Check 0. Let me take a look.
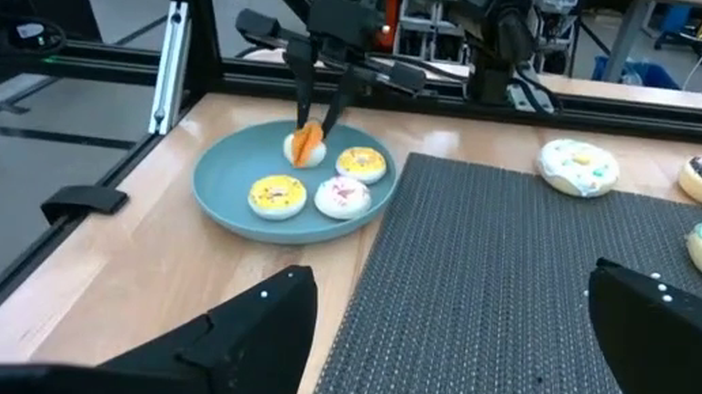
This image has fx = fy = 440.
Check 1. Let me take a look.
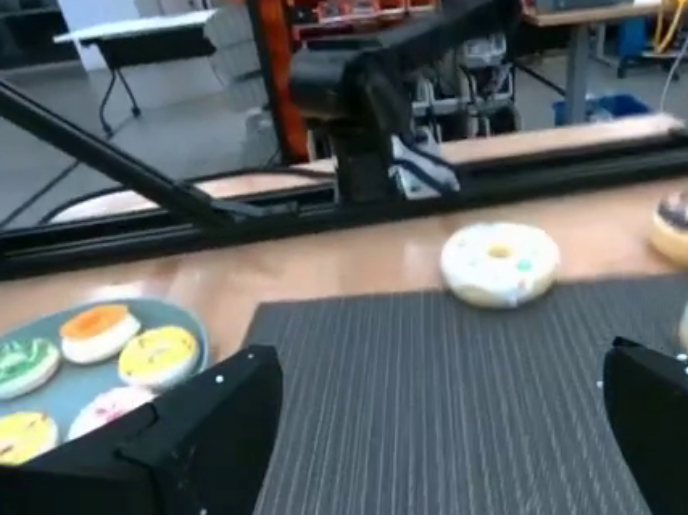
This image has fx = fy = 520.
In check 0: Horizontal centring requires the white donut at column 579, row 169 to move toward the left.
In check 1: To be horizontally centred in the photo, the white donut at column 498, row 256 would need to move left.
